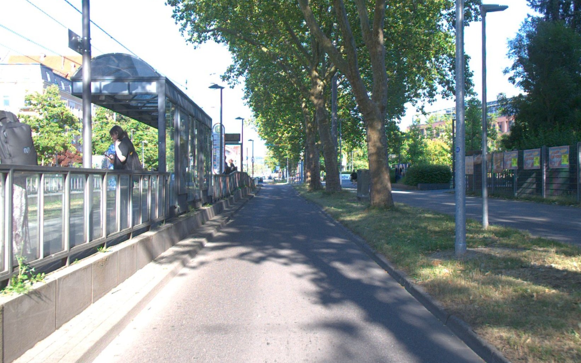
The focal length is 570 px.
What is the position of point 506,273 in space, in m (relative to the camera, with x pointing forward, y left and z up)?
(7.12, -2.68, -1.08)

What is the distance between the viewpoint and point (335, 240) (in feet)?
42.4

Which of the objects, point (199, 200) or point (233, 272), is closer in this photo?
point (233, 272)

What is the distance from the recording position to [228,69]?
49787 mm

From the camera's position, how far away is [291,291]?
7.43 meters

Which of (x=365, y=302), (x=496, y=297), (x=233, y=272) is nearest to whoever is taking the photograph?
(x=496, y=297)

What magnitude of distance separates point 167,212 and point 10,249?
21.0 feet

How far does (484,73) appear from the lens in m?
12.2

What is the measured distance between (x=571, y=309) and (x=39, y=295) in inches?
182

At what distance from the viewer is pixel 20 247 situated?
466cm

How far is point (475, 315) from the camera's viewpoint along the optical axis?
577cm

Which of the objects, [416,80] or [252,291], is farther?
[416,80]

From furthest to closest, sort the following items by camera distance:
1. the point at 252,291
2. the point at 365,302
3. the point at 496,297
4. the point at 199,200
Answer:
the point at 199,200 → the point at 252,291 → the point at 365,302 → the point at 496,297

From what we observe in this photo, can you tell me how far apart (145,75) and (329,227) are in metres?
6.28

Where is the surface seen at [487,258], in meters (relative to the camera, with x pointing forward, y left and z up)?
(8.13, -2.79, -1.05)

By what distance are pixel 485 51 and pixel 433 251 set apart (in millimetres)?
5022

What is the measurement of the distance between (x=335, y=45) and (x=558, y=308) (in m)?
13.1

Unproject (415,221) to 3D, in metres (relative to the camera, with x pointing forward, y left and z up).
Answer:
(14.11, -3.09, -0.92)

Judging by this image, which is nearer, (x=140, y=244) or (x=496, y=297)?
(x=496, y=297)

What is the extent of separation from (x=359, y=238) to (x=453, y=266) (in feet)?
15.3

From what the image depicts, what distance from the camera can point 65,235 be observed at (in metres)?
5.59

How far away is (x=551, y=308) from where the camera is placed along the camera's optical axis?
17.8ft

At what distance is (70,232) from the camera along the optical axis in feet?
18.6
